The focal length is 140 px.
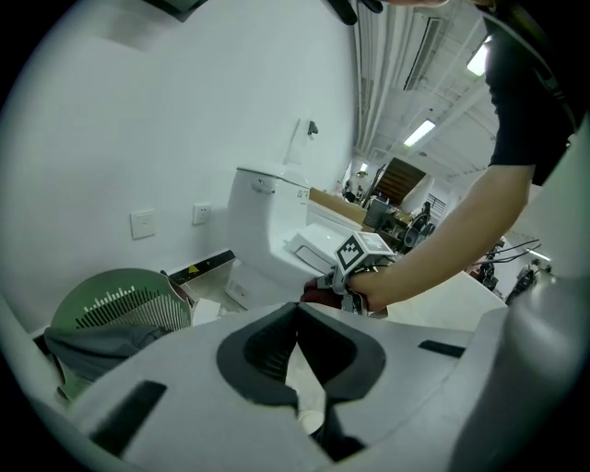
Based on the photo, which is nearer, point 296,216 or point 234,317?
point 234,317

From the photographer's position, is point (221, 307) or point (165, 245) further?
point (221, 307)

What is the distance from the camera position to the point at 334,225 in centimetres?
123.9

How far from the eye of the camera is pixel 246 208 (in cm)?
42.8

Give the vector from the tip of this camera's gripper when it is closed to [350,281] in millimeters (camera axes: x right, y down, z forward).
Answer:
(93, 31, 125)

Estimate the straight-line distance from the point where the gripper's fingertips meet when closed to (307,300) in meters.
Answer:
0.269

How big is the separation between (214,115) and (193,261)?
651 mm

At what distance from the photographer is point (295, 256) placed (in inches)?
17.36

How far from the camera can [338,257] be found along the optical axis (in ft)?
0.874

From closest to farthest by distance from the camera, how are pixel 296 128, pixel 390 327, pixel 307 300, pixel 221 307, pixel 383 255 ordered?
pixel 390 327
pixel 383 255
pixel 307 300
pixel 221 307
pixel 296 128

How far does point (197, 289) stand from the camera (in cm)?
59.4

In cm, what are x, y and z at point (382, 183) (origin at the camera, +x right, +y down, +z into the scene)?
(294.9, -173.5, 411.1)

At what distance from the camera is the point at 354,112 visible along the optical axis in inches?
82.49

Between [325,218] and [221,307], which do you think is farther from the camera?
[325,218]

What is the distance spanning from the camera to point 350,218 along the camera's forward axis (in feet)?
5.501

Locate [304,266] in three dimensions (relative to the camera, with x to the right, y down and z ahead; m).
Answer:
(0.030, 0.096, 0.413)

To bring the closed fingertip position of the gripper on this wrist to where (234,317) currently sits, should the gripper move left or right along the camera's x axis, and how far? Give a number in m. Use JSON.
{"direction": "left", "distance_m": 0.048}

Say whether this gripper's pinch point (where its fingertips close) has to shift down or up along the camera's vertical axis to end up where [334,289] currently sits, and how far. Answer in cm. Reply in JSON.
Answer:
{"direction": "down", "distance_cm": 5.0}

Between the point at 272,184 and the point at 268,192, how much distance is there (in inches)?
1.00

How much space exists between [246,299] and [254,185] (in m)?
0.523

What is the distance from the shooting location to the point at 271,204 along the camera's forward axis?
410 mm

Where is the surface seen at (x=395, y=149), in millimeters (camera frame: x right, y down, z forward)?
(2829, -2395, 3032)

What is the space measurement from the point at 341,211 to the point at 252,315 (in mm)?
1770

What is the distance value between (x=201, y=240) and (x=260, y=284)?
1.189 feet

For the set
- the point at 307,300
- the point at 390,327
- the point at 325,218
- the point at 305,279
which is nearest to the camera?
the point at 390,327

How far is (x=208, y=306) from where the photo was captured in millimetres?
538

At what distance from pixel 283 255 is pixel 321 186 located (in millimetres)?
2080
